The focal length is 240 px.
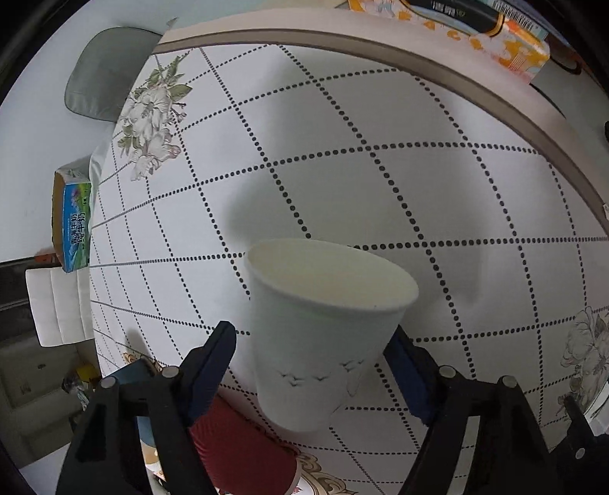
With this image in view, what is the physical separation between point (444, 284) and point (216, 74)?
0.256m

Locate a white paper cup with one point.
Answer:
[325, 337]

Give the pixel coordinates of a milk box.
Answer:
(72, 221)

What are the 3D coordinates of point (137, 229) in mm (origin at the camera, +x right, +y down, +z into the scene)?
(-190, -23, 219)

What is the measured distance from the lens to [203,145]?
6.89 inches

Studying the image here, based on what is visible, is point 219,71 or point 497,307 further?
point 219,71

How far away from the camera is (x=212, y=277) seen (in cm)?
18.5

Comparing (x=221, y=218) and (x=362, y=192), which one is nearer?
(x=362, y=192)

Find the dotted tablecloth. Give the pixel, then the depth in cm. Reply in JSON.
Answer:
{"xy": [344, 152], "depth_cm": 14.0}

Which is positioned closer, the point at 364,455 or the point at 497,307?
the point at 497,307

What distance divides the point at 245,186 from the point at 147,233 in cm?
13.8

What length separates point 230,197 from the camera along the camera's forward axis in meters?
0.170

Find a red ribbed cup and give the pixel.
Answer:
(244, 457)

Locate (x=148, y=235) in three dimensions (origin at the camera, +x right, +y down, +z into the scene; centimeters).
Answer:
(-16.8, -1.5, 21.2)

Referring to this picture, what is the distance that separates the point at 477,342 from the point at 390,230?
0.329 feet

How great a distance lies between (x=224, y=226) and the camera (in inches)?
6.88

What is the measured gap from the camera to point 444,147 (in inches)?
4.61

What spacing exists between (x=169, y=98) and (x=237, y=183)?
0.496 ft

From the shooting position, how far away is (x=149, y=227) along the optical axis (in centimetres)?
21.0

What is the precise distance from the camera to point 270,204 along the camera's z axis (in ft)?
0.525

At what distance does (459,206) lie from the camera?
11.8cm
